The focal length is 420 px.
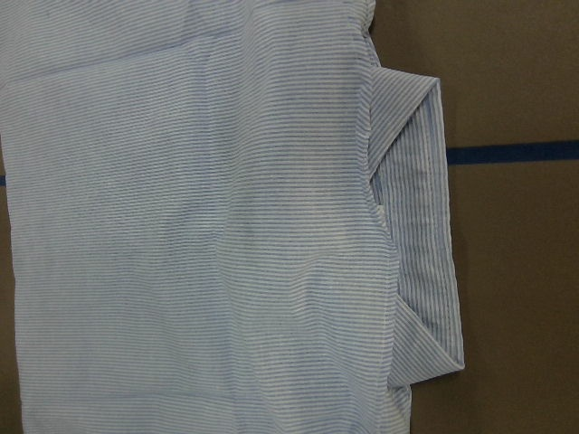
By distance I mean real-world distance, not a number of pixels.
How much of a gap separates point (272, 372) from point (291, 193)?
0.361 feet

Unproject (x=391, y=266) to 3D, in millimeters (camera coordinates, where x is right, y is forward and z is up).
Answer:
(57, 238, -29)

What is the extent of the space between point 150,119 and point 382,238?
19.5 centimetres

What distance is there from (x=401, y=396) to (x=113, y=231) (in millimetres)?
243

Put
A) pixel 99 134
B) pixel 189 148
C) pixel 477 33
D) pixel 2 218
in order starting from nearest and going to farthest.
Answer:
pixel 477 33 < pixel 189 148 < pixel 99 134 < pixel 2 218

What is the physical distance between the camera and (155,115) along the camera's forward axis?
314 mm

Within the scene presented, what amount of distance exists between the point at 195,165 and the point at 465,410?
235 millimetres

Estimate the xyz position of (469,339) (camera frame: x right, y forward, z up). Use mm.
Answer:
(104, 244, -72)

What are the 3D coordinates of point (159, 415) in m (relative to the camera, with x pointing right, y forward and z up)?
(-0.099, 0.317, -0.152)

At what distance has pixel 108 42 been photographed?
1.086ft

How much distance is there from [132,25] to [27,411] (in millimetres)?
350

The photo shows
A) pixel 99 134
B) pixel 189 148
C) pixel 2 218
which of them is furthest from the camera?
pixel 2 218

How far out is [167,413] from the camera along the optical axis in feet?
1.031

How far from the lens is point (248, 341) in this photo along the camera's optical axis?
264 mm

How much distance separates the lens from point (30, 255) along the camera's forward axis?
38.1cm

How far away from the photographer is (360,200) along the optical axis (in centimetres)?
23.9

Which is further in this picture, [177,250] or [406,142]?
[177,250]

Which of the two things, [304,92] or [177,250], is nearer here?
[304,92]

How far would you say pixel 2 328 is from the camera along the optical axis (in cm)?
41.5

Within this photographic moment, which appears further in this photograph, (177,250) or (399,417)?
(177,250)

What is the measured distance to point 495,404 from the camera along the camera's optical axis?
24.1 cm

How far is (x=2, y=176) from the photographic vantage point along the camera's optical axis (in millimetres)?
395

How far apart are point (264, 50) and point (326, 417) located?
22.3 cm
